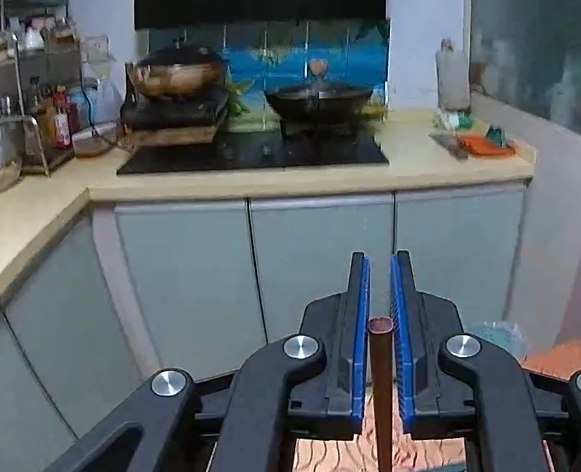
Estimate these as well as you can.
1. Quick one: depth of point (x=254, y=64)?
Roughly 139.3 cm.
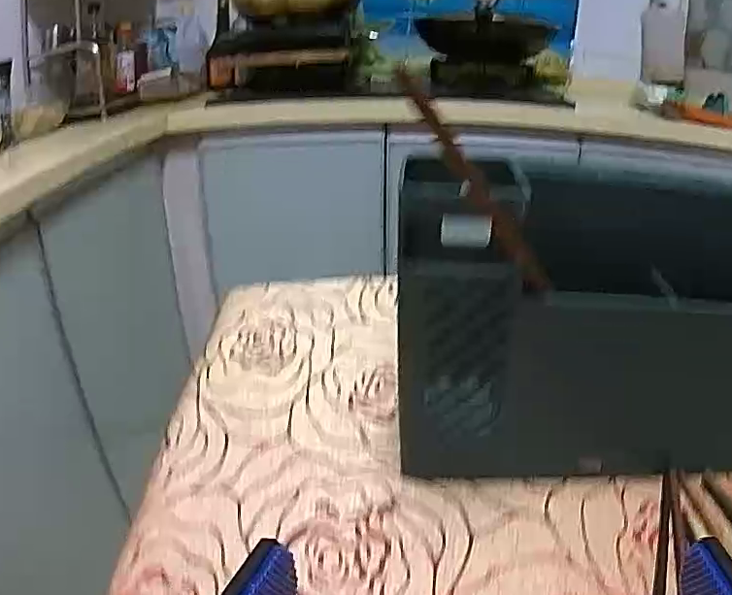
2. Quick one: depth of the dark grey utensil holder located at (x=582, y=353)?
Roughly 27.4 cm.
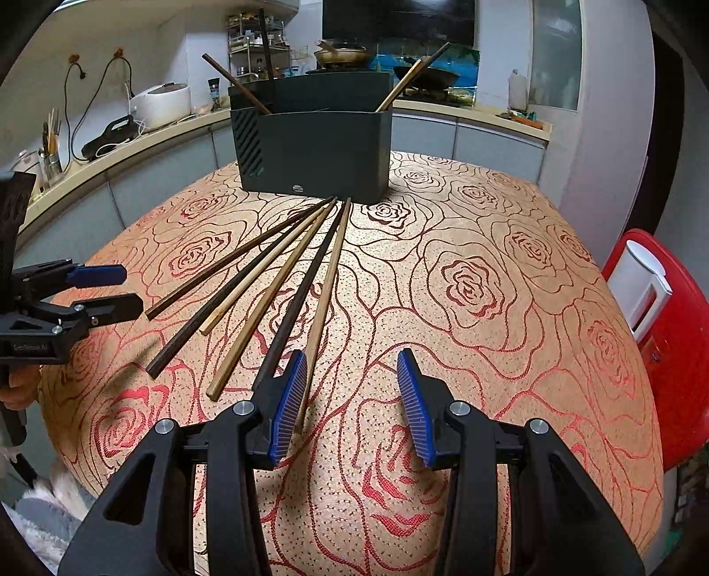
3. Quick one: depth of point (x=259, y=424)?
Roughly 7.3 cm.
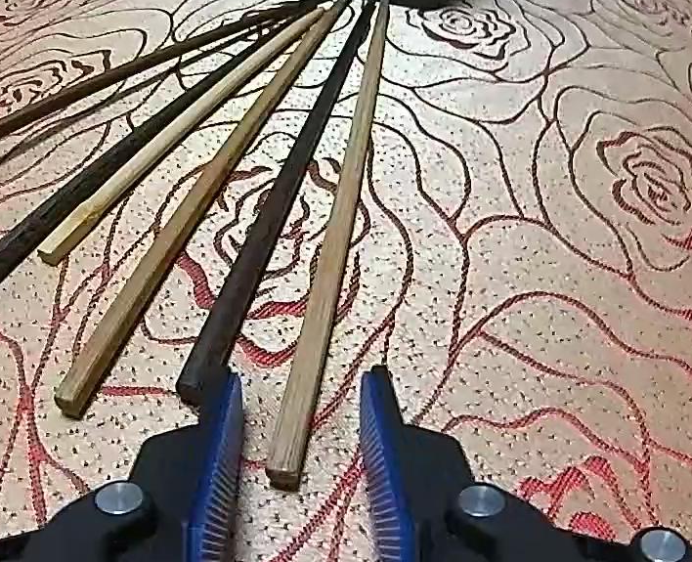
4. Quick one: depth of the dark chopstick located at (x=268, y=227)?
Roughly 16.9 cm.
